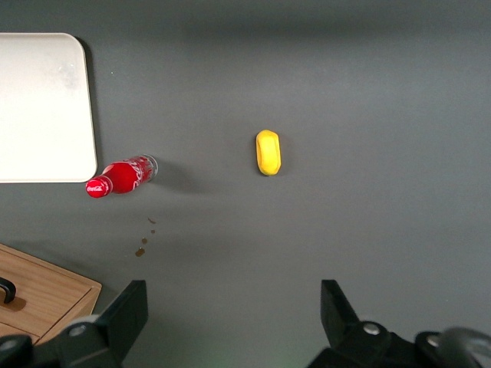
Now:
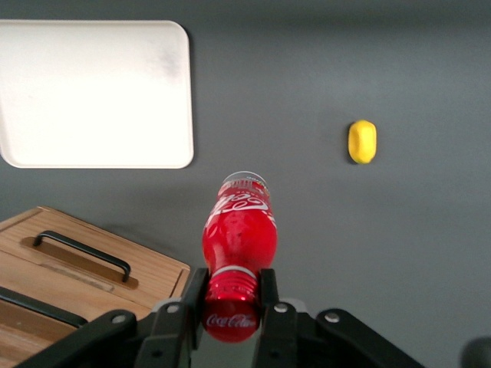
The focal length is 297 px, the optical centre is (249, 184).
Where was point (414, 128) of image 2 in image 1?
[325, 137]
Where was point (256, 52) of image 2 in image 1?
[155, 63]
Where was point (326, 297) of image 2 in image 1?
[249, 316]
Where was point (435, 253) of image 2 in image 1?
[360, 268]
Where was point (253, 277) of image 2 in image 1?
moved
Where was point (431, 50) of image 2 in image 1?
[334, 58]
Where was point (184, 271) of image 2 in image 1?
[93, 289]
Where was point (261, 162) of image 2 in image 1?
[169, 175]
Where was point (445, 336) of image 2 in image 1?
hidden
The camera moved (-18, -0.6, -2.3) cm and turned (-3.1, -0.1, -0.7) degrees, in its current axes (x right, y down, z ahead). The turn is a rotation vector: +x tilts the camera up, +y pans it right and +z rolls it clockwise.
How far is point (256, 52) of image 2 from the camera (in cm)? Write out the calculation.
In image 1: (155, 63)
Lens distortion: small
Without the rotation = (155, 63) rotated by (3.1, 0.1, 0.7) degrees = (155, 43)
Disparity in x = 155 − 256 = -101 px
Pixels from centre = 155 − 249 = -94 px
Depth = (focal length × move right − pixels from centre × move ahead) ÷ disparity = (297 × (-18) − (-94) × (-2.3)) ÷ (-101) = (-5346 − 216.2) ÷ (-101) = -5562.2 ÷ (-101) = 55.1 cm
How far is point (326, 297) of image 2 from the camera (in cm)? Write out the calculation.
In image 1: (249, 316)
Lens distortion: small
Without the rotation = (249, 316) rotated by (3.1, 0.1, 0.7) degrees = (248, 297)
Disparity in x = 248 − 326 = -78 px
Pixels from centre = 248 − 249 = -1 px
Depth = (focal length × move right − pixels from centre × move ahead) ÷ disparity = (297 × (-18) − (-1) × (-2.3)) ÷ (-78) = (-5346 − 2.3) ÷ (-78) = -5348.3 ÷ (-78) = 68.6 cm
